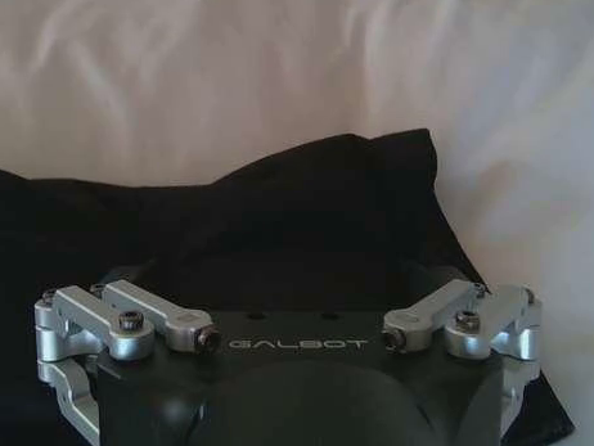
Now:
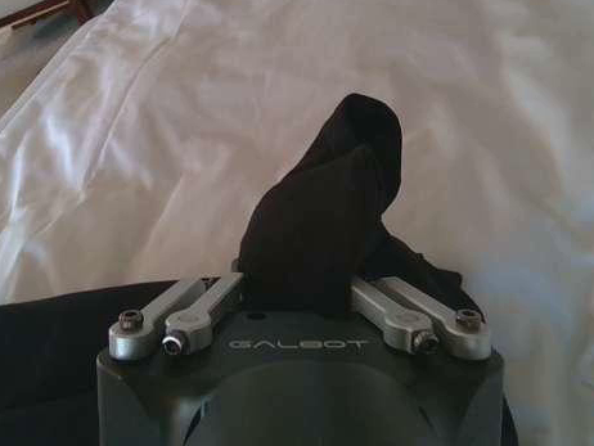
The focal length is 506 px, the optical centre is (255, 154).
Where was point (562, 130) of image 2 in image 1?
[379, 8]
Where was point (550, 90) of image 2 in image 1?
out of view
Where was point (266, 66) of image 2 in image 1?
out of view
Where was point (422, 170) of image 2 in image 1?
[220, 33]
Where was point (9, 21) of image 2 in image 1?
out of view
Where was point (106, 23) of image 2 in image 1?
out of view
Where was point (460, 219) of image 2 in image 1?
[253, 94]
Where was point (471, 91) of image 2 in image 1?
out of view
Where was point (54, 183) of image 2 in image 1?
out of view
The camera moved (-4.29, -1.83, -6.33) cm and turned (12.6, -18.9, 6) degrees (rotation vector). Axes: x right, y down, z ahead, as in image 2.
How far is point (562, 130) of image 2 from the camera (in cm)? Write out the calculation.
Match in image 1: (379, 8)
Lens distortion: small
Corrected for the turn = (379, 8) rotated by (-12.6, 18.9, -6) degrees = (556, 89)
Parallax in y = 89 − 130 = -41 px
Pixels from centre = 89 − 154 = -65 px
Depth = (focal length × move down − pixels from centre × move ahead) ÷ parallax = (506 × (-1.83) − (-65) × (-6.33)) ÷ (-41) = (-925.98 − 411.45) ÷ (-41) = -1337.43 ÷ (-41) = 32.6 cm
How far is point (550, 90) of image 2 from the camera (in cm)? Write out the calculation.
Match in image 1: out of view, so can't triangulate
Depth ≈ 35.4 cm
